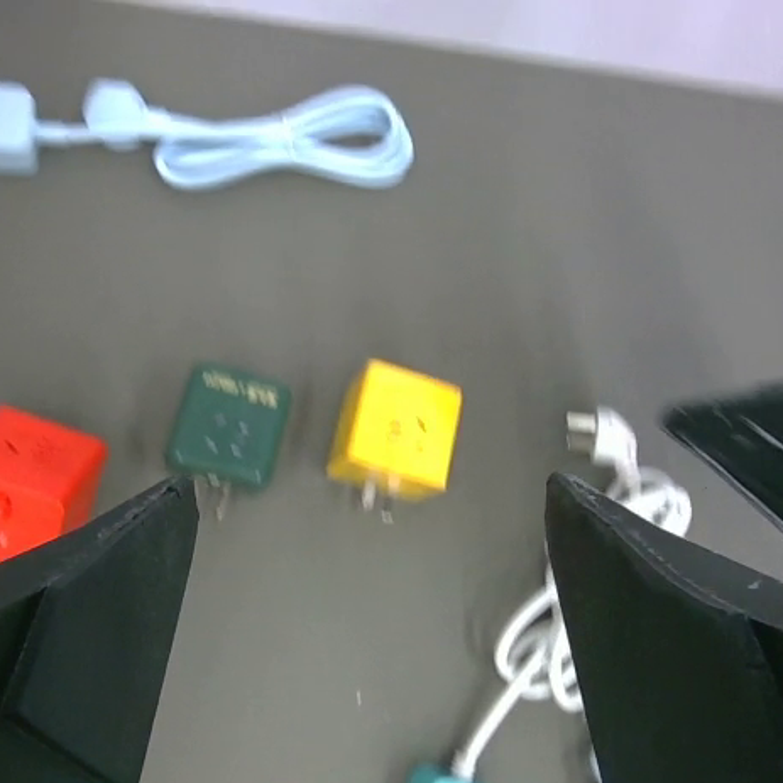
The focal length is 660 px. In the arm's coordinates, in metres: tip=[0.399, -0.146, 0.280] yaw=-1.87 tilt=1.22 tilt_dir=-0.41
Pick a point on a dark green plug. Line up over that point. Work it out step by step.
Dark green plug: at (232, 413)
Spot straight below the gripper: (246, 580)
Offset right in the image ~ -0.017 m
Offset up in the image ~ 0.080 m
Image right, in the arm's axes = (cos(yaw), sin(yaw)) = (cos(-1.87), sin(-1.87)) = (-0.295, -0.956)
Image up, in the arm's axes = (-sin(yaw), cos(yaw)) = (0.956, -0.295)
Move = offset right * image right + offset up * image up = -0.017 * (-0.295, -0.956) + 0.080 * (0.956, -0.295) = (0.081, -0.007) m
Goal = tip + move = (0.399, -0.146) + (0.081, -0.007) = (0.480, -0.153) m
Length of the move = sqrt(0.081**2 + (-0.007)**2) = 0.081 m
Lined up already (within 0.02 m)? 0.081 >= 0.02, so no
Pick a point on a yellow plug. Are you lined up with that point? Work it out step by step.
Yellow plug: at (398, 423)
Spot straight below the gripper: (246, 580)
Offset right in the image ~ 0.073 m
Offset up in the image ~ 0.082 m
Image right, in the arm's axes = (cos(yaw), sin(yaw)) = (cos(-1.87), sin(-1.87)) = (-0.295, -0.956)
Image up, in the arm's axes = (-sin(yaw), cos(yaw)) = (0.956, -0.295)
Move = offset right * image right + offset up * image up = 0.073 * (-0.295, -0.956) + 0.082 * (0.956, -0.295) = (0.057, -0.094) m
Goal = tip + move = (0.399, -0.146) + (0.057, -0.094) = (0.456, -0.240) m
Length of the move = sqrt(0.057**2 + (-0.094)**2) = 0.110 m
Lined up (within 0.02 m)? 0.110 >= 0.02, so no
